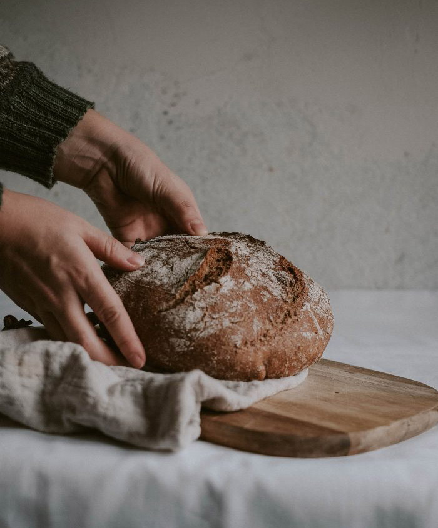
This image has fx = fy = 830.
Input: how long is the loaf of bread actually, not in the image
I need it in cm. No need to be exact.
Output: about 20 cm
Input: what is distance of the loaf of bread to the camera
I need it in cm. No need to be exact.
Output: about 71 cm
